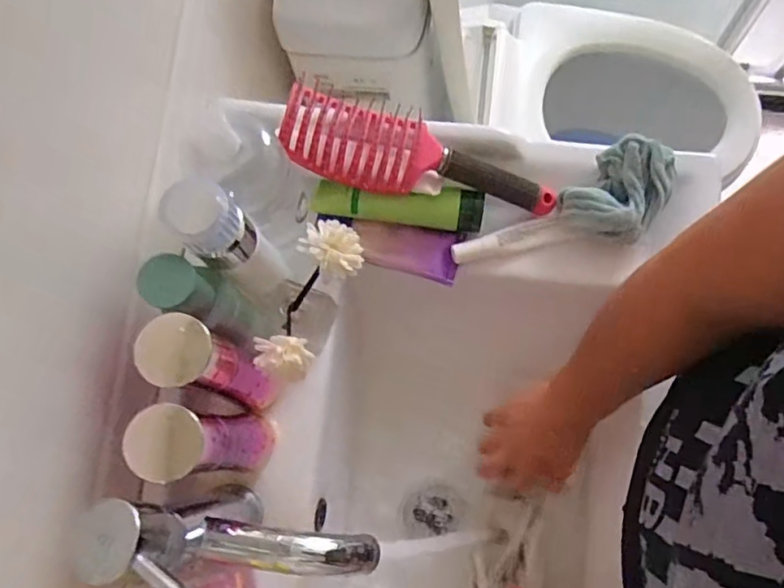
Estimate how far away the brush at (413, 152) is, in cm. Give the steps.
Edge pixels: (280, 122), (556, 201)
Real span across the view ≈ 24.9 cm
Span in the image = √((556 − 280)² + (201 − 122)²) = 287 px
Focal length ≈ 580 px
Distance = focal length × real span / span in the image = 580 × 24.9 / 287 = 50.3 cm
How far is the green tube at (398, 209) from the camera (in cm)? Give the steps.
Edge pixels: (314, 192), (483, 214)
Real span across the view ≈ 15.2 cm
Span in the image = √((483 − 314)² + (214 − 192)²) = 170 px
Distance = focal length × real span / span in the image = 580 × 15.2 / 170 = 51.9 cm
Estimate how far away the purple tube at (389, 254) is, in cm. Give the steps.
Edge pixels: (317, 217), (459, 241)
Real span across the view ≈ 13.1 cm
Span in the image = √((459 − 317)² + (241 − 217)²) = 144 px
Distance = focal length × real span / span in the image = 580 × 13.1 / 144 = 52.8 cm
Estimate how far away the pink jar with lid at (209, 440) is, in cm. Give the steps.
Edge pixels: (122, 437), (269, 458)
Real span across the view ≈ 10.8 cm
Span in the image = √((269 − 122)² + (458 − 437)²) = 148 px
Distance = focal length × real span / span in the image = 580 × 10.8 / 148 = 42.3 cm
